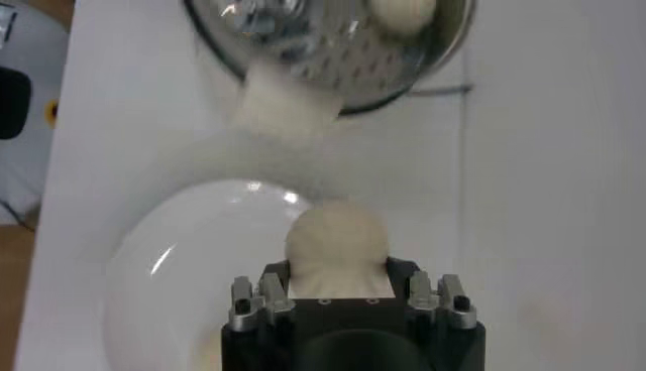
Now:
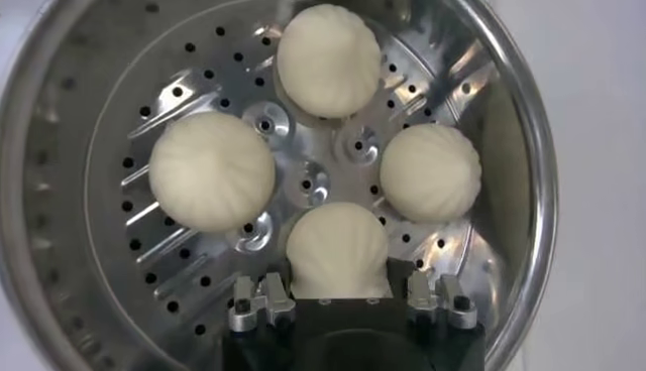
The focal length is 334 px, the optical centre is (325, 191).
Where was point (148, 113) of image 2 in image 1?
out of view
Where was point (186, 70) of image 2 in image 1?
out of view
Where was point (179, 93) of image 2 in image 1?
out of view
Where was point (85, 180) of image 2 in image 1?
out of view
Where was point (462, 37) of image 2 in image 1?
out of view
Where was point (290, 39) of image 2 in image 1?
out of view
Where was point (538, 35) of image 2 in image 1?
out of view
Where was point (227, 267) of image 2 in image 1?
[264, 17]
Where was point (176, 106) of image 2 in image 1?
out of view
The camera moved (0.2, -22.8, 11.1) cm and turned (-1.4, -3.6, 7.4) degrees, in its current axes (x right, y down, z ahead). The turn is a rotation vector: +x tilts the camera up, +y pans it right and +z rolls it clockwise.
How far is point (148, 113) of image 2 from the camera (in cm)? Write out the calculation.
Match in image 1: out of view, so can't triangulate
Estimated depth ≈ 22.2 cm
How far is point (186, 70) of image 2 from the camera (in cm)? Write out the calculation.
Match in image 1: out of view, so can't triangulate
Estimated depth ≈ 23.0 cm
